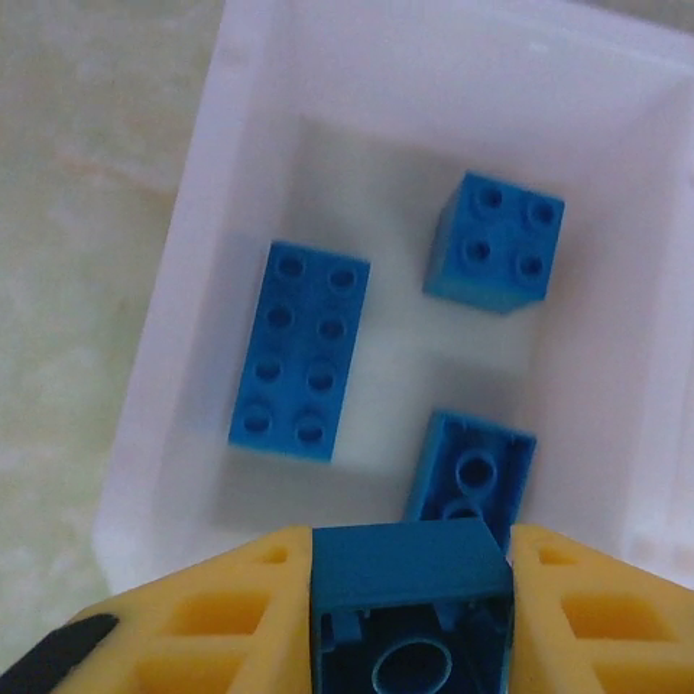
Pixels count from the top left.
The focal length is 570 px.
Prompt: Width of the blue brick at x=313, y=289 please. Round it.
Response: Roughly 3 centimeters.

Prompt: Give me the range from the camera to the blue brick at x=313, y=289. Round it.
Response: Roughly 18 centimeters.

